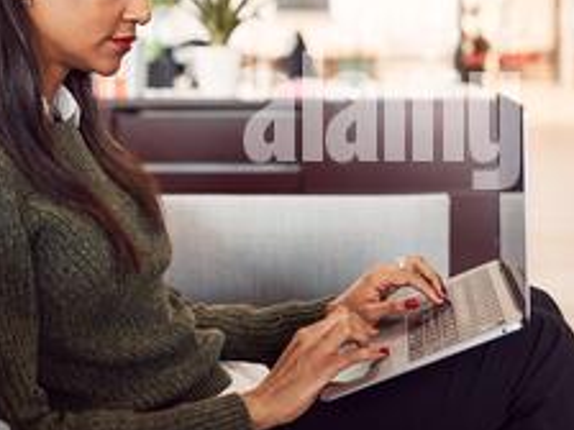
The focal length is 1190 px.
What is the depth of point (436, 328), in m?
1.361
